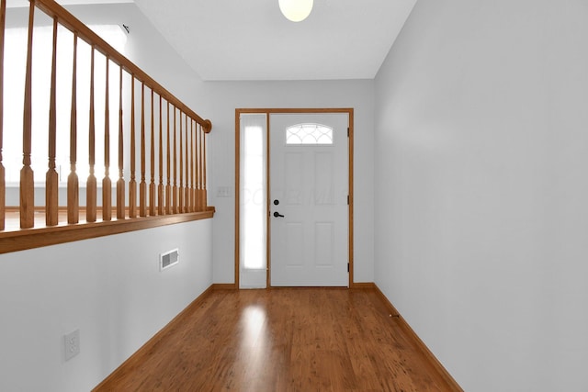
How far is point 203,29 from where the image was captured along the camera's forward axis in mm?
2980

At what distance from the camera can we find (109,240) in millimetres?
1883

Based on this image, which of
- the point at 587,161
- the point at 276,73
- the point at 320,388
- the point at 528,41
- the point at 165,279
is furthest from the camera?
the point at 276,73

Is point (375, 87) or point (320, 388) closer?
point (320, 388)

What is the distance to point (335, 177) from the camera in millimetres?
4145

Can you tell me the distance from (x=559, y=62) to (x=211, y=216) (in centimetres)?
351

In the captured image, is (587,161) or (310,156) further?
(310,156)

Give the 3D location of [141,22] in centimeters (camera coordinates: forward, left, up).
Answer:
(370, 162, 185)

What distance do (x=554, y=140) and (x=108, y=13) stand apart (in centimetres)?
416

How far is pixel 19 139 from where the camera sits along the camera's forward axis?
3.57 metres

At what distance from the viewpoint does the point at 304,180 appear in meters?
4.14

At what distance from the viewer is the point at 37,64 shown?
3.52m

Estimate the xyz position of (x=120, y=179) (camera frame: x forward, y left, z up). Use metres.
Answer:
(2.02, 1.01, 0.10)

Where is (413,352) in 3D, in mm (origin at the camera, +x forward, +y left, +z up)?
(2352, -814, -1061)

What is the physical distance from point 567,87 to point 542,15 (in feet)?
0.96

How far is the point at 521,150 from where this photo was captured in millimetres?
1260

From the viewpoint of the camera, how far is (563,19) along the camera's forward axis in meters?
1.05

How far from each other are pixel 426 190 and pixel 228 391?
169cm

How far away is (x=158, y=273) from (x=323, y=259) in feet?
6.90

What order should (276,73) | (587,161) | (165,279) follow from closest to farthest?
1. (587,161)
2. (165,279)
3. (276,73)

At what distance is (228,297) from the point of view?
3736 mm

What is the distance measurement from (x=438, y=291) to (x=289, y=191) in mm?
2347

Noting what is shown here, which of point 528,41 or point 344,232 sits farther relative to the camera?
point 344,232
